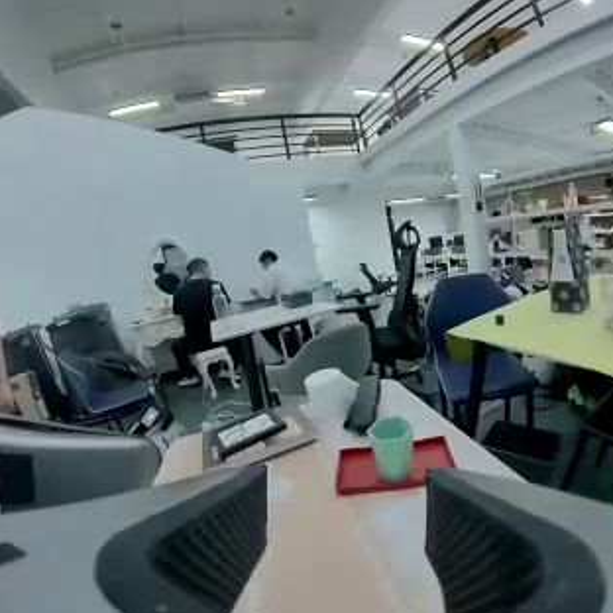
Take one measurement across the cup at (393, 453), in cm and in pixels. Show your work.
Physical span: about 9.6 cm
Endpoints: (388, 419), (397, 480)
Apparent span = sqrt((397 - 388)^2 + (480 - 419)^2) = 62 px
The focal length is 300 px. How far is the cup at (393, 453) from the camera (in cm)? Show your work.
Distance = focal length * physical span / apparent span = 300 * 9.6 / 62 = 46.5 cm
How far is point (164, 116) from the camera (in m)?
4.373
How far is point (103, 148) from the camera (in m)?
2.091
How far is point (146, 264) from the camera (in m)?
2.579
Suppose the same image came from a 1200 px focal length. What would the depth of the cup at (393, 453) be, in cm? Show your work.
Distance = focal length * physical span / apparent span = 1200 * 9.6 / 62 = 185.8 cm
